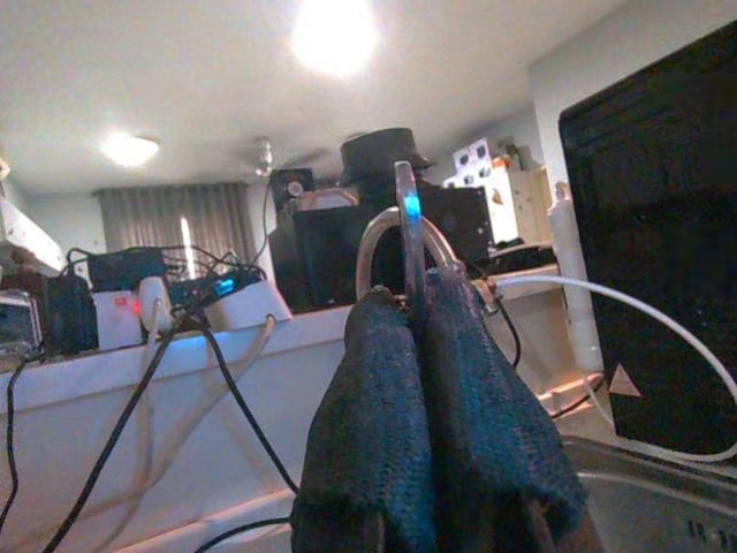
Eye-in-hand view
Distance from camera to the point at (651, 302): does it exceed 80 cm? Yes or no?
No.

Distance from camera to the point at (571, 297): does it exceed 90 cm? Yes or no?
No.

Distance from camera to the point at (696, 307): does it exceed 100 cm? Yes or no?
No.

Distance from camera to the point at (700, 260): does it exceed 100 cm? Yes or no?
No.

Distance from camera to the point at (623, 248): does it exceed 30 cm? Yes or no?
Yes.

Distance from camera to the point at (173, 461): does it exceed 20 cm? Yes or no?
Yes.

